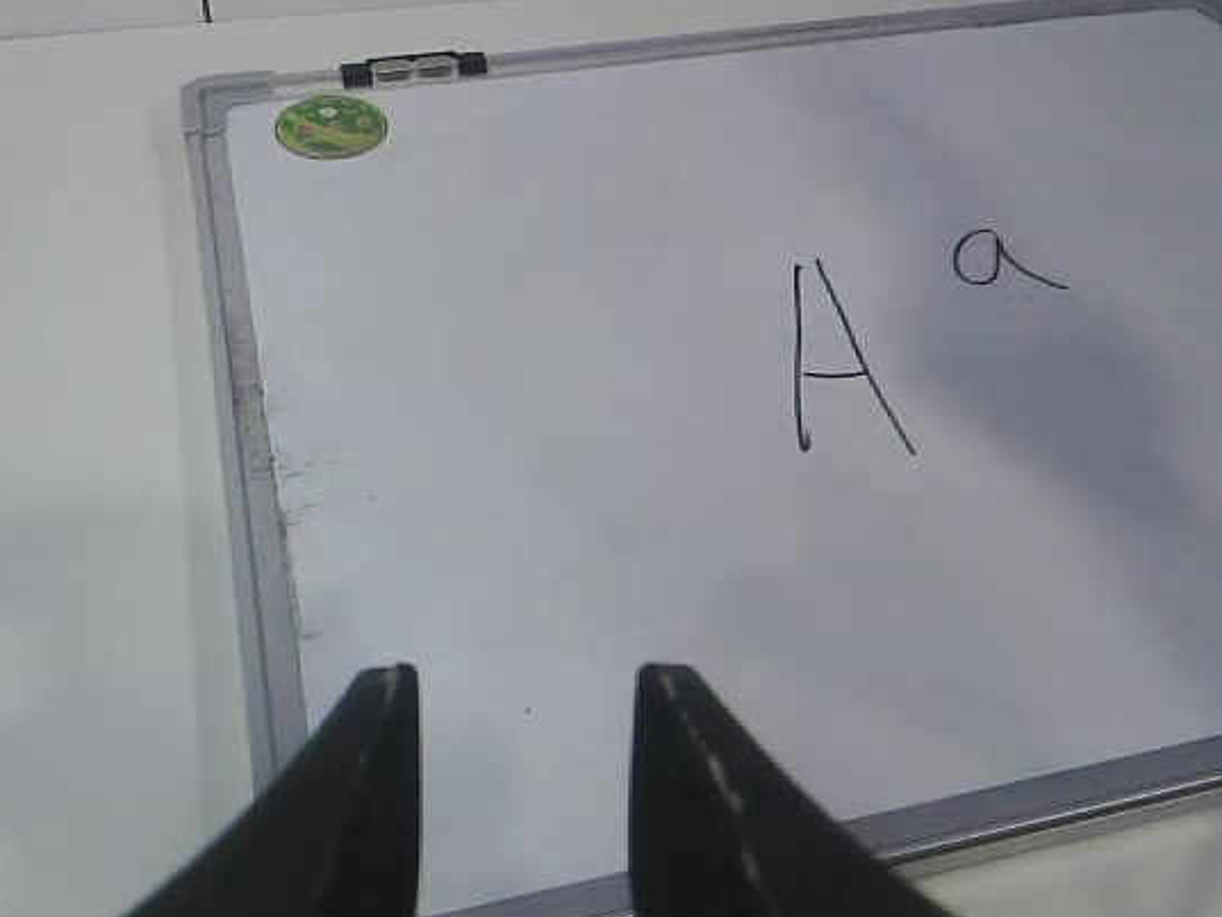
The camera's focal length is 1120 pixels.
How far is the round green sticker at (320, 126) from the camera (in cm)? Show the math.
Actual size ≈ 5.3 cm
Endpoints: (276, 126), (385, 126)
Size in pixels = 385 − 276 = 109 px
Distance from the camera = focal length × actual size / size in pixels = 1120 × 5.3 / 109 = 54.5 cm
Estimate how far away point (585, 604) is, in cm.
37.2
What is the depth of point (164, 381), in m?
0.44
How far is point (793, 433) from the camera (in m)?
0.42
